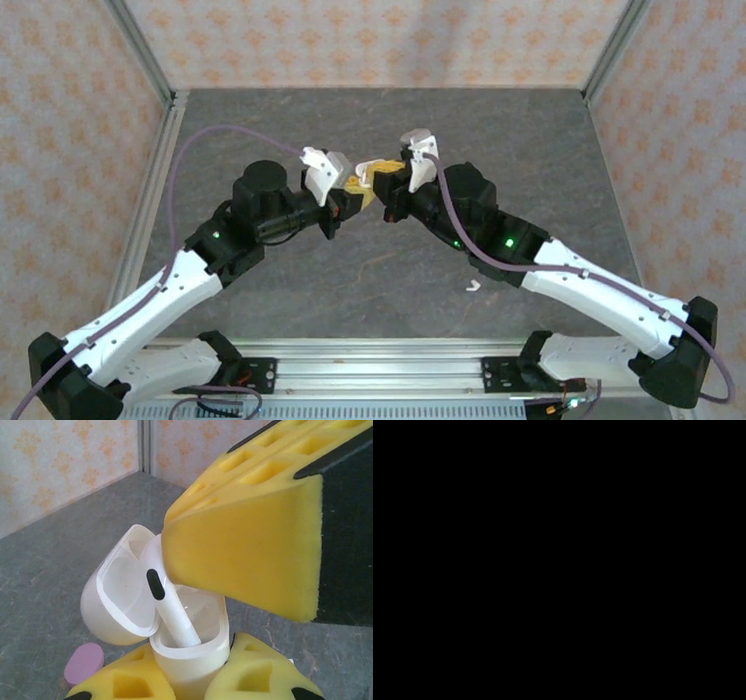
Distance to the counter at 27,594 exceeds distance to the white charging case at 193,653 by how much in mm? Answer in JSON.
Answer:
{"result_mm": 415}
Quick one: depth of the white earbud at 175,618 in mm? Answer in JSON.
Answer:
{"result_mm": 72}
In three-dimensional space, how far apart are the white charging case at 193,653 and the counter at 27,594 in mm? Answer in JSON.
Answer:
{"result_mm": 498}
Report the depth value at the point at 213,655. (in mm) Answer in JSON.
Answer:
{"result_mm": 69}
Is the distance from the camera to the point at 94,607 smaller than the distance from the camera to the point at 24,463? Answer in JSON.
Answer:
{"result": true}
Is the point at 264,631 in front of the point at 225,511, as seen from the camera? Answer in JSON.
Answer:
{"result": false}
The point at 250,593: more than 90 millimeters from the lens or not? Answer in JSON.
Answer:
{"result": false}
